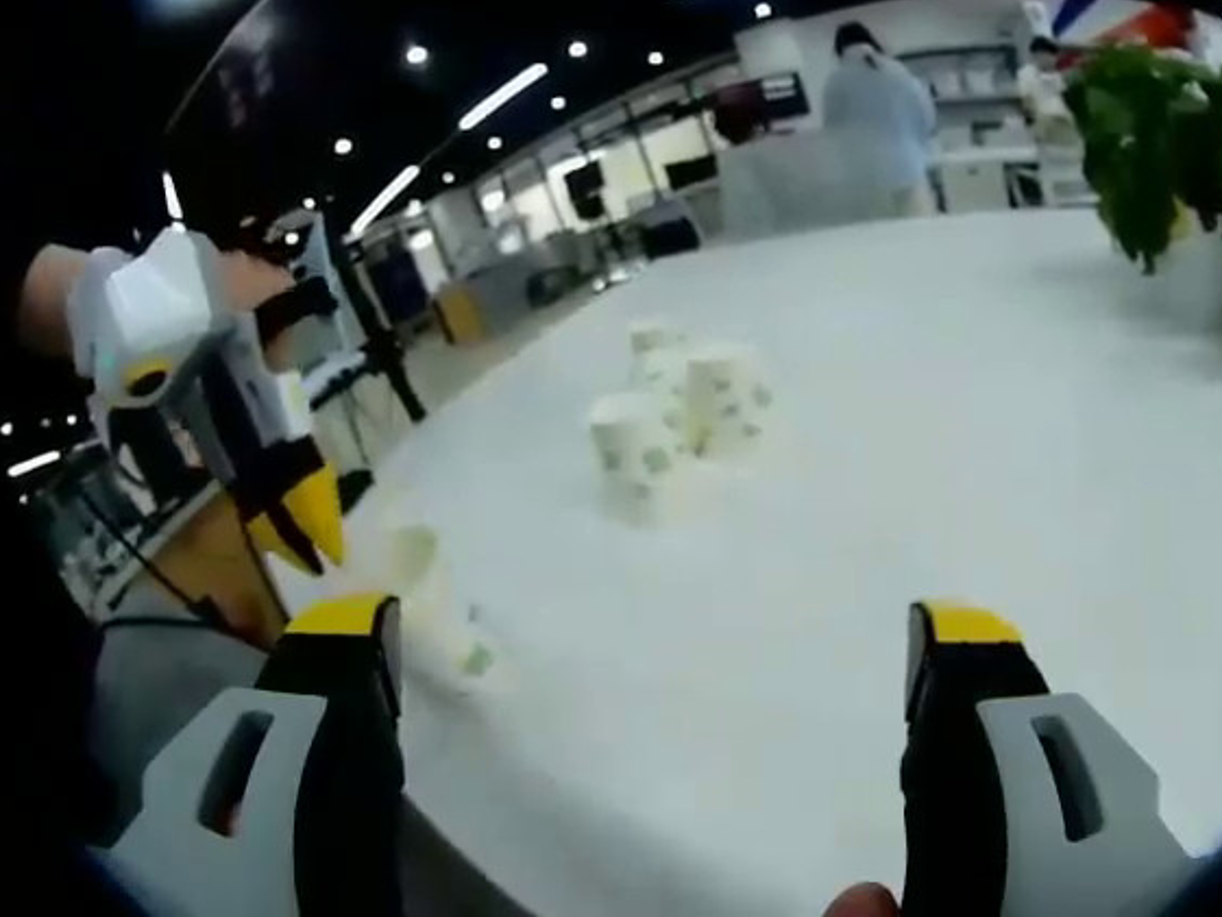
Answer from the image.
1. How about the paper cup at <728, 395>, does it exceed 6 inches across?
no
